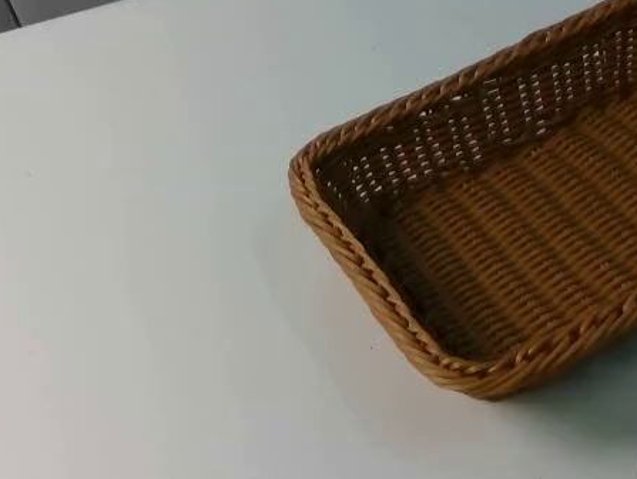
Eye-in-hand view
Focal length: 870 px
Tell me if the spot at x=73, y=238 is beyond 30 cm from the camera. Return a boolean.
Answer: True
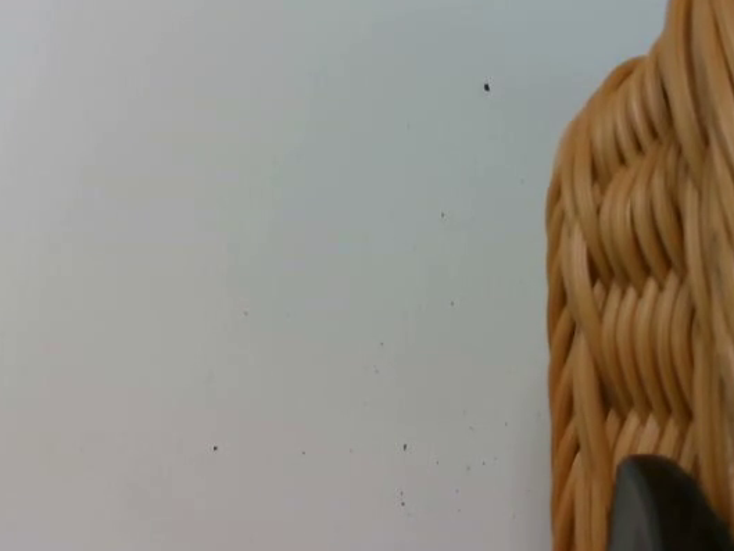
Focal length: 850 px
Tell me if the spot at x=93, y=156 is beyond 30 cm from the camera. Return a boolean.
Answer: False
